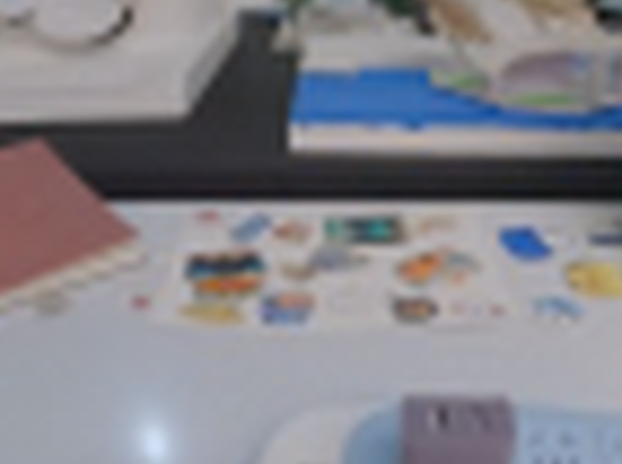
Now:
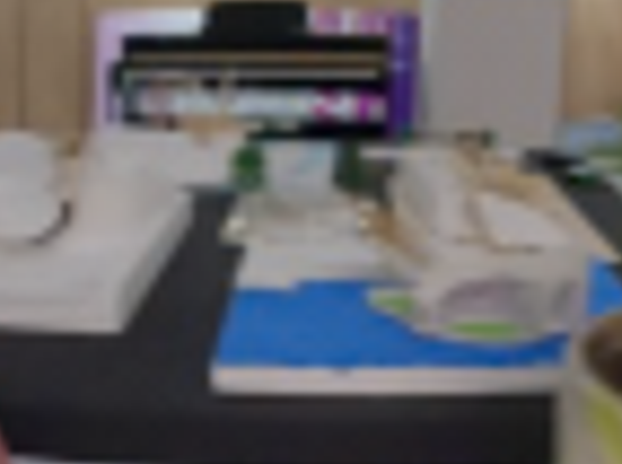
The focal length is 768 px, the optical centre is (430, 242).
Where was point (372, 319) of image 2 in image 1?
[436, 93]
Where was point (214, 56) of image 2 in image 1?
out of view
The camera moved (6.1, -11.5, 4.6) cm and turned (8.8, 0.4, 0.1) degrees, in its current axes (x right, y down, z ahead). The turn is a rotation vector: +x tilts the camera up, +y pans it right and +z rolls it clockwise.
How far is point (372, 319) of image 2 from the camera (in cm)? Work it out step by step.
Match in image 1: (436, 93)
Lens distortion: small
With the camera's turn undone = (436, 93) rotated by (-8.8, -0.4, -0.1) degrees = (430, 213)
Shift in y = 213 - 319 = -106 px
Pixels from centre = 213 - 242 = -29 px
Depth = (focal length * move down - pixels from centre * move ahead) / shift = (768 * (-11.5) - (-29) * 4.6) / (-106) = (-8832 - (-133.4)) / (-106) = -8698.6 / (-106) = 82.1 cm
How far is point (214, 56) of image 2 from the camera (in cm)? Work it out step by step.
Match in image 1: out of view, so can't triangulate
Depth ~ 360.2 cm
